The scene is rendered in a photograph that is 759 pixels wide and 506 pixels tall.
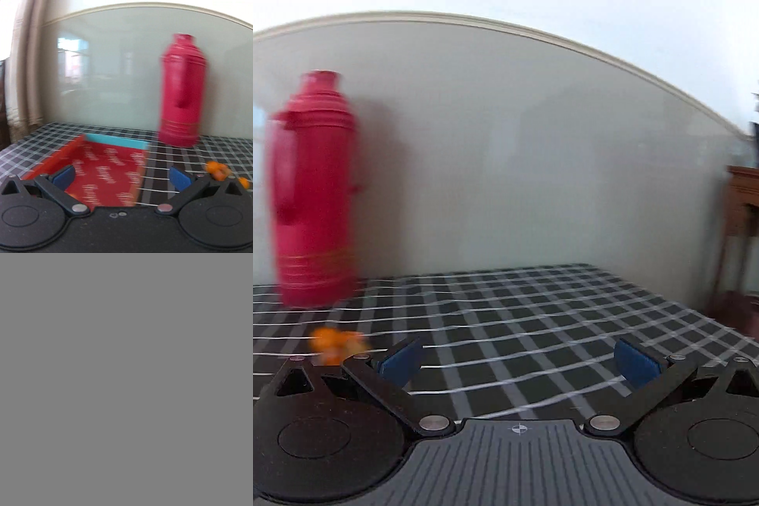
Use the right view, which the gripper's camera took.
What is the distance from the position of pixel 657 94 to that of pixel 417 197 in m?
0.719

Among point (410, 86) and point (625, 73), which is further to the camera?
point (625, 73)

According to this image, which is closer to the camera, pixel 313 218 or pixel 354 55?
pixel 313 218

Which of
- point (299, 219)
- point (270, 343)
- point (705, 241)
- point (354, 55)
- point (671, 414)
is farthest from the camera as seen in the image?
point (705, 241)

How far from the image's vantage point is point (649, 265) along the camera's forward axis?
2.550 ft

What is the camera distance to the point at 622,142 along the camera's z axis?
0.660m

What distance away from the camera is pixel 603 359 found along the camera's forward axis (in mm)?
281

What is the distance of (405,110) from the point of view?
47.6 centimetres

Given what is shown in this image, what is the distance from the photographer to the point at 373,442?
0.148 ft

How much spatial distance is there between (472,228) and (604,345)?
352mm

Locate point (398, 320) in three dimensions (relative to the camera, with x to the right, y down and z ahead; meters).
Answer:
(-0.137, 0.084, 0.344)

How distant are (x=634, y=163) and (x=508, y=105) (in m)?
0.369

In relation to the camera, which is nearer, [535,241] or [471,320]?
[471,320]

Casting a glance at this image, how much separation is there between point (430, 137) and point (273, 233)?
1.070 ft

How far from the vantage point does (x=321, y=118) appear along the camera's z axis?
12.14 inches

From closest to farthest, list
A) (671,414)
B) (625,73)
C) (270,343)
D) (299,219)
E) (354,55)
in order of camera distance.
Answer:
(671,414) → (270,343) → (299,219) → (354,55) → (625,73)

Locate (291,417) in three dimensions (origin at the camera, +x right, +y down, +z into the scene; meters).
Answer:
(-0.051, 0.037, 0.046)

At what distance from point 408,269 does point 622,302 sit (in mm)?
390

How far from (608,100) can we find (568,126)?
150 mm

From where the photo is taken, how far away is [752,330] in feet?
2.139

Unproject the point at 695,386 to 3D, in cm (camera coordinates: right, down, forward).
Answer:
(5.7, 3.9, 6.7)

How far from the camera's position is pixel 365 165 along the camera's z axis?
1.543 feet

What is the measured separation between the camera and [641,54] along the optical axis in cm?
62.8
